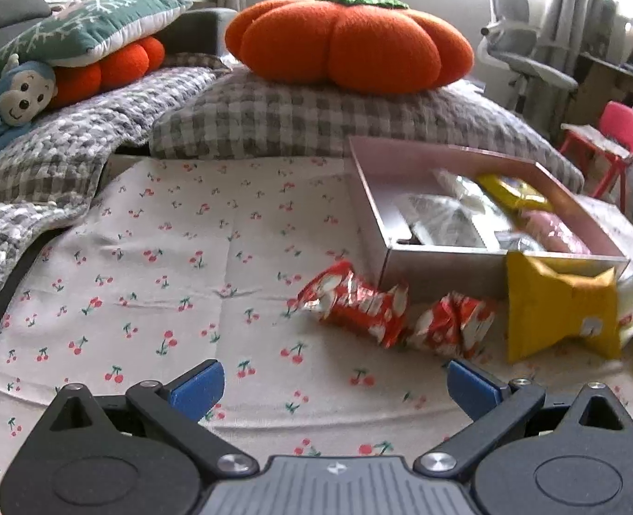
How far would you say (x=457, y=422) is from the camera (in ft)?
0.548

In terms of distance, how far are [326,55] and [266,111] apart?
0.099 m

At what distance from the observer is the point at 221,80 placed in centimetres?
47.5

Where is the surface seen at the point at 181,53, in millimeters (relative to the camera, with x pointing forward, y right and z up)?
(675, -327, 491)

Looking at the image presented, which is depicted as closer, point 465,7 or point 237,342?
point 237,342

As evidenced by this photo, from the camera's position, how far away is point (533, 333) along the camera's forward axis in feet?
0.625

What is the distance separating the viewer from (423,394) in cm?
18.3

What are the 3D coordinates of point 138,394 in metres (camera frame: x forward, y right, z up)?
(0.082, -0.051, -0.037)

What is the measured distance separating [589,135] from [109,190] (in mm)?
1753

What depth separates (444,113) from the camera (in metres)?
0.419

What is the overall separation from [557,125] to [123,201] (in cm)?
237.2

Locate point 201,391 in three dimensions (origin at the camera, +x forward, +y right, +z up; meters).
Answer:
(0.110, -0.041, -0.046)

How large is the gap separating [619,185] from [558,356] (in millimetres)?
1659

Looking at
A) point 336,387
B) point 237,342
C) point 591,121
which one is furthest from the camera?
point 591,121

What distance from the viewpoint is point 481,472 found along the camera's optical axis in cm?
5.0

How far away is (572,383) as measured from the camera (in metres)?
0.178

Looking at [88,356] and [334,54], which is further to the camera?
[334,54]

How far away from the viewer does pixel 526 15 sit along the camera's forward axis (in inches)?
56.48

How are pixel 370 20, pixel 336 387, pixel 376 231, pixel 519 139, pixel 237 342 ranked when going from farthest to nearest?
pixel 519 139 > pixel 370 20 > pixel 376 231 > pixel 237 342 > pixel 336 387

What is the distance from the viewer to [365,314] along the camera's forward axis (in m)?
0.196

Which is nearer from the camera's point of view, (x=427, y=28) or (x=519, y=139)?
(x=427, y=28)

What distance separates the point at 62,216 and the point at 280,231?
0.686 ft

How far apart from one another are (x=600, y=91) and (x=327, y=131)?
235.5 cm
